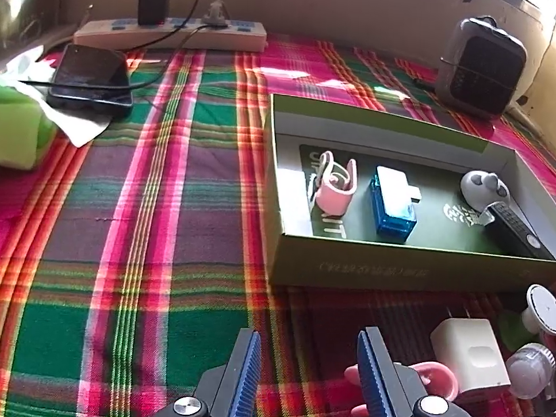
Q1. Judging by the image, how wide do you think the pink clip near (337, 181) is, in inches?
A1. 1.0 inches

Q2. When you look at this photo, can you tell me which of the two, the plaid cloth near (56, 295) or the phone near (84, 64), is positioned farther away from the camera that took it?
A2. the phone

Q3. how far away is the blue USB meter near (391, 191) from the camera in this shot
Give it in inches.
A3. 8.8 inches

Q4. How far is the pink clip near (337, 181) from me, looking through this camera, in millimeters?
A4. 216 millimeters

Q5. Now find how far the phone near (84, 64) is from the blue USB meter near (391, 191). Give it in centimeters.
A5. 30.1 centimeters

